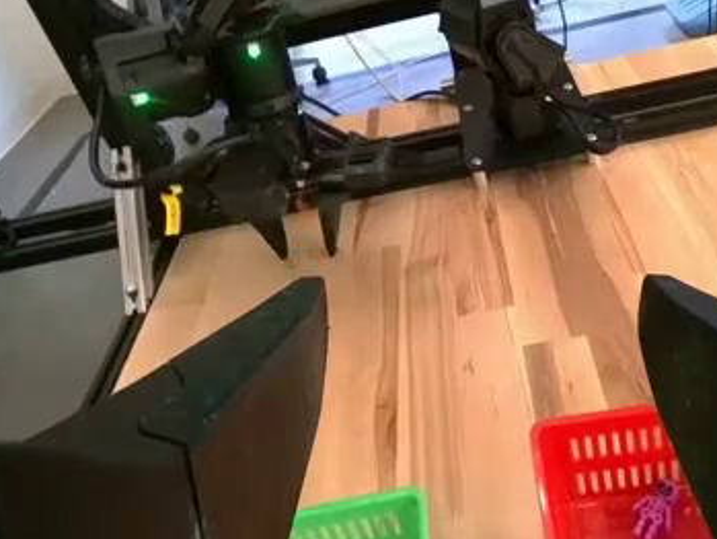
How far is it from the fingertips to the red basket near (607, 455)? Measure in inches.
11
